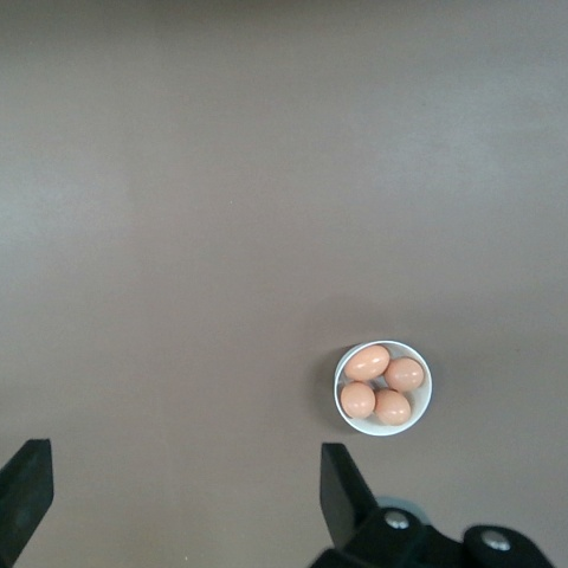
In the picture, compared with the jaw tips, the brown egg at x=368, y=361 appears higher.
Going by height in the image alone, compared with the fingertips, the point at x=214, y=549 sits lower.
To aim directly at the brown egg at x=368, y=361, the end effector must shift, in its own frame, down.
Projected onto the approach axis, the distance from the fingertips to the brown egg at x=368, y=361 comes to 0.38 meters.
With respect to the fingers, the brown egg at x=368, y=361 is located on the right.
